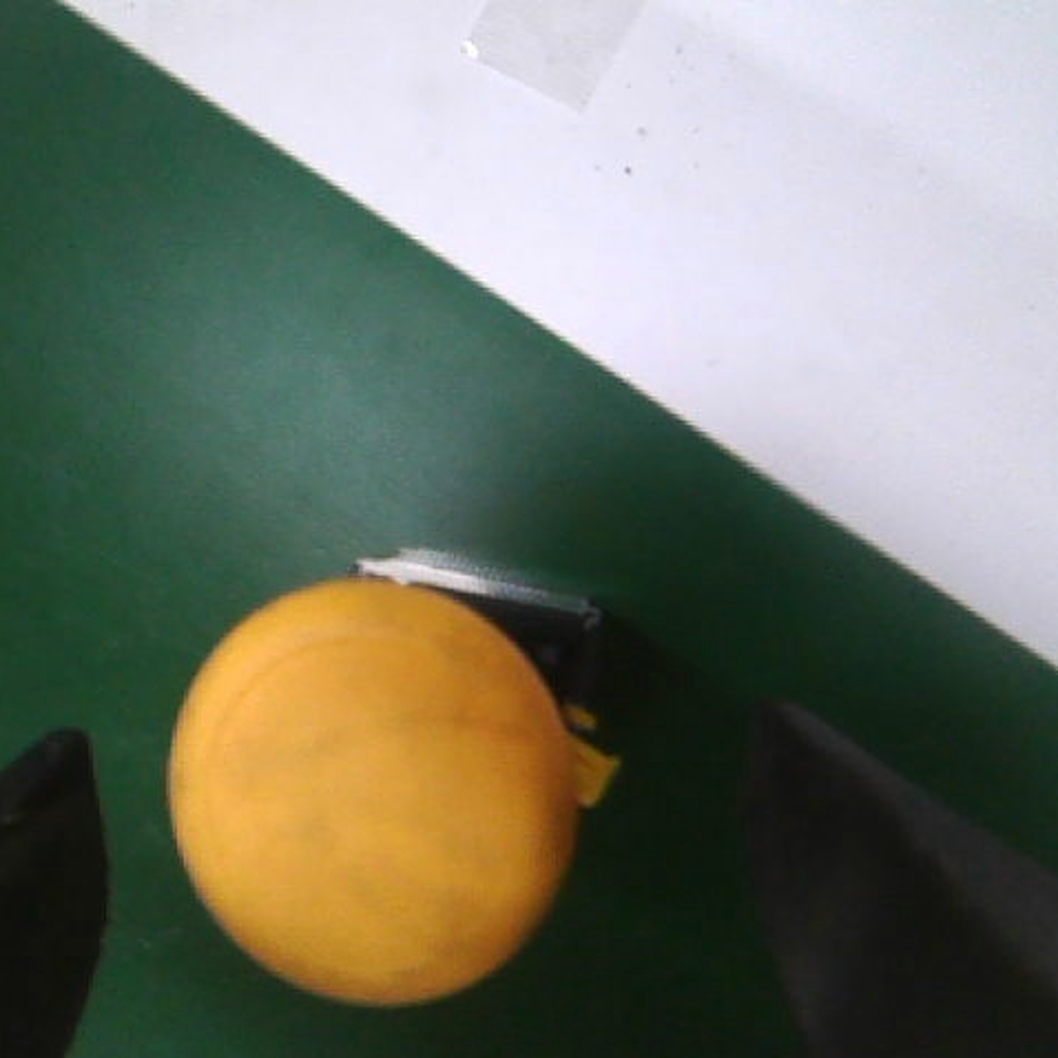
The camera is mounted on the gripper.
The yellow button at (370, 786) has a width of 0.040 metres.
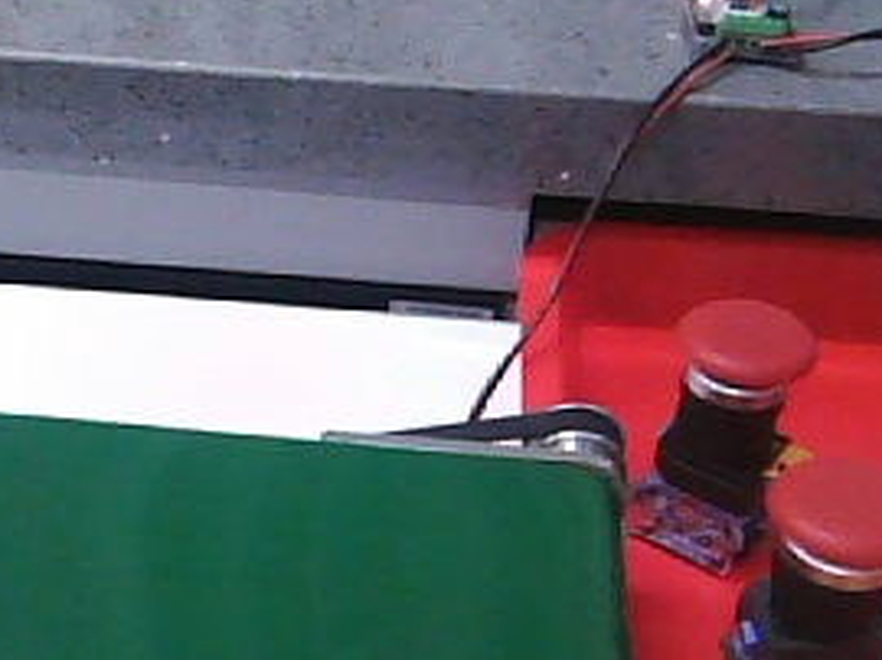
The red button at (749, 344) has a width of 0.035 metres.
